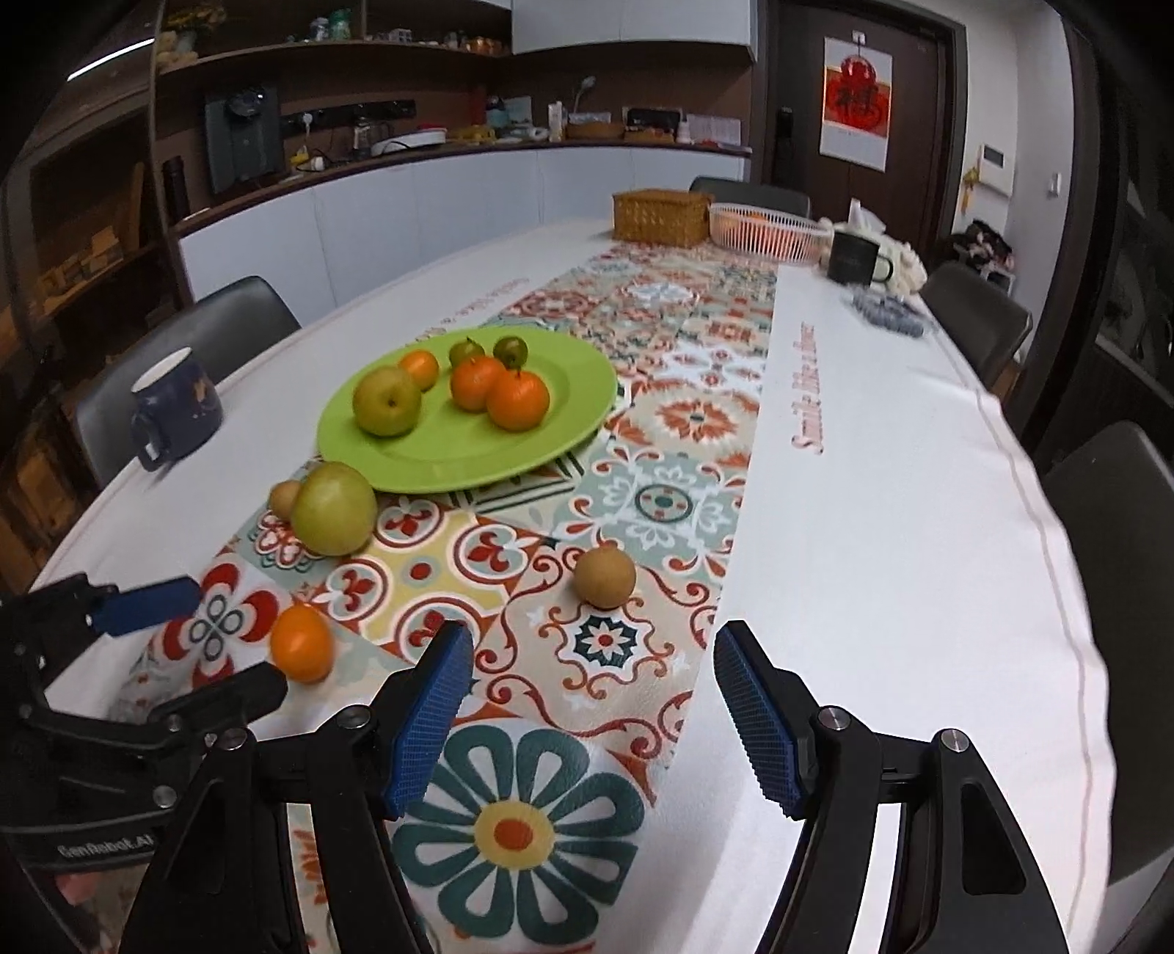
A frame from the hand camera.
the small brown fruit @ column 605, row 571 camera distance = 190 millimeters
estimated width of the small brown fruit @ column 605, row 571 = 27 millimeters
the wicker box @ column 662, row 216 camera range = 703 millimeters
